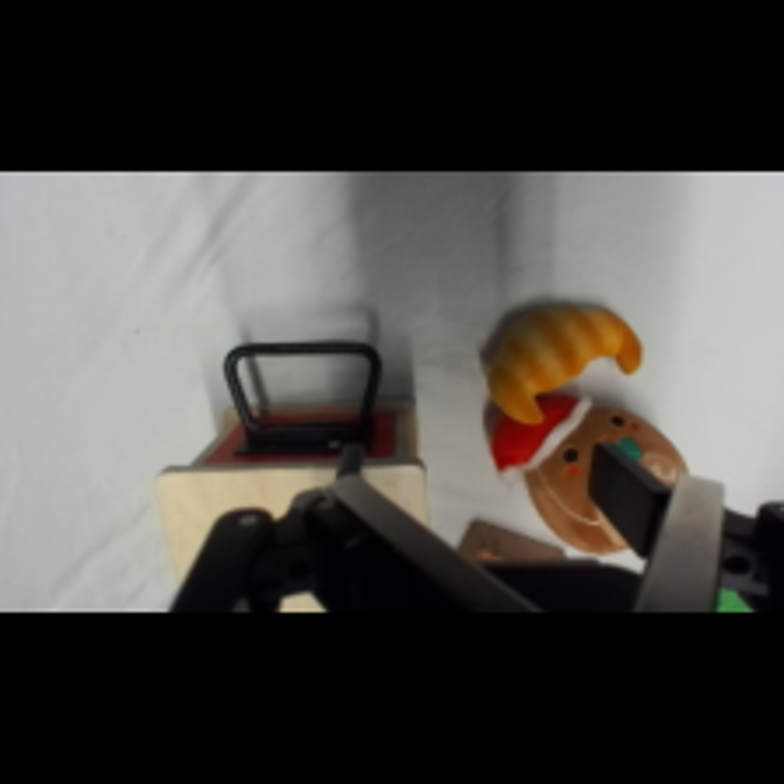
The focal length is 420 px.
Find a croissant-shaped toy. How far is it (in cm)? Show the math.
Location: (544, 348)
Edge pixels: (490, 391), (622, 320)
Size in pixels = √((622 - 490)² + (391 - 320)²) = 150 px
Actual size ≈ 10.7 cm
Depth = focal length · actual size / size in pixels = 420 · 10.7 / 150 = 30.0 cm
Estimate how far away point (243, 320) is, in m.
0.318
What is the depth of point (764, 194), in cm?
29.2
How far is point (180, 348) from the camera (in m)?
0.324
